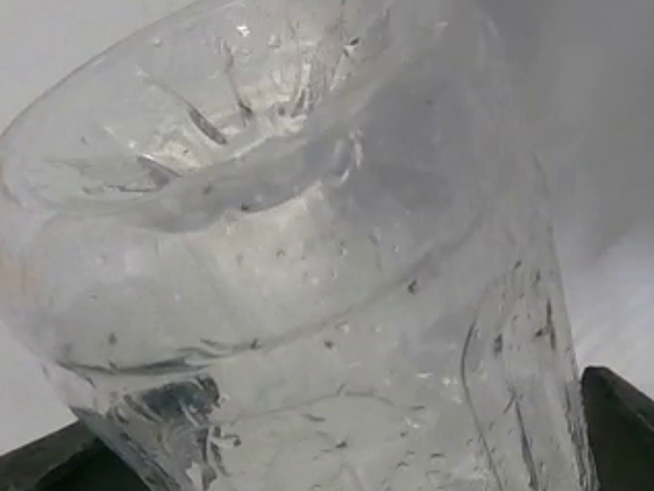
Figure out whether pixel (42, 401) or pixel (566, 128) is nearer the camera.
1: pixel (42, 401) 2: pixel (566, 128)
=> 2
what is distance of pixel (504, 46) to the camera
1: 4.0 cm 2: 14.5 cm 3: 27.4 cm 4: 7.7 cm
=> 2
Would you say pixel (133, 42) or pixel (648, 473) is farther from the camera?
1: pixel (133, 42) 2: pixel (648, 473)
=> 1
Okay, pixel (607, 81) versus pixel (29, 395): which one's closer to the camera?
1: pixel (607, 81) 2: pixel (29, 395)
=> 1
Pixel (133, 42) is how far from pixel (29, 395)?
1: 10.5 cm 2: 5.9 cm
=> 1
